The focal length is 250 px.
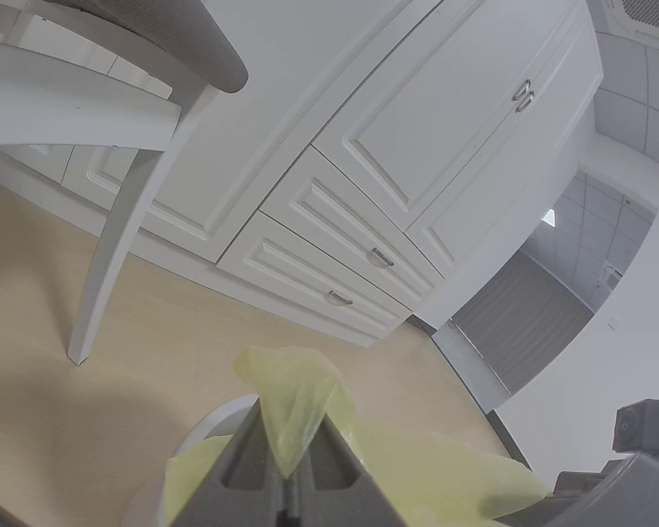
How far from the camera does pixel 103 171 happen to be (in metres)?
0.359

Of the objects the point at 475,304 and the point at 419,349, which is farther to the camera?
the point at 475,304

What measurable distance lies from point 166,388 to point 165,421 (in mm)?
61

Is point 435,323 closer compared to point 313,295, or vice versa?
point 313,295

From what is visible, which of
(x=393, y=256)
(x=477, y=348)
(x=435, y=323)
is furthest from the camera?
(x=477, y=348)

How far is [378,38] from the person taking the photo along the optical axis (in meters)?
0.412

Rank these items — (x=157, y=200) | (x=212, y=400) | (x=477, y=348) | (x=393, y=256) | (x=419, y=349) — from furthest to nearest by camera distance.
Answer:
(x=477, y=348) → (x=419, y=349) → (x=393, y=256) → (x=157, y=200) → (x=212, y=400)

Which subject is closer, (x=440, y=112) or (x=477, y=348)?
(x=440, y=112)

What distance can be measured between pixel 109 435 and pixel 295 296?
1.887 ft

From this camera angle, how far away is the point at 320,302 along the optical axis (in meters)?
0.803

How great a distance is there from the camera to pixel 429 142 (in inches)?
23.78

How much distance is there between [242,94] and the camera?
1.298 feet

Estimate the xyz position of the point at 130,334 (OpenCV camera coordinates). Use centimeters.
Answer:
(-35.0, 13.0, 35.8)

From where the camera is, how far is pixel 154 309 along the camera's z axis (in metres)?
0.440

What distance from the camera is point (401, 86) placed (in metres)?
0.492

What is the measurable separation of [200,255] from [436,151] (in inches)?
25.95

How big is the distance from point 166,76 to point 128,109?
2.53 inches

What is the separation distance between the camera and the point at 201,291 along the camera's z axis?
0.595 metres

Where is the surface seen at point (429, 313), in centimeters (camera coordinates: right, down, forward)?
(93.7, 46.1, 231.0)

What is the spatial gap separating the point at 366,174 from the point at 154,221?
499 millimetres

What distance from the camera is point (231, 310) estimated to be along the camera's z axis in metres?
0.635

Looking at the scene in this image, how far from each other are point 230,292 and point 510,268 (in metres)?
7.083

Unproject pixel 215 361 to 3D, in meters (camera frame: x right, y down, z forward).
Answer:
(-0.231, 0.205, 0.472)
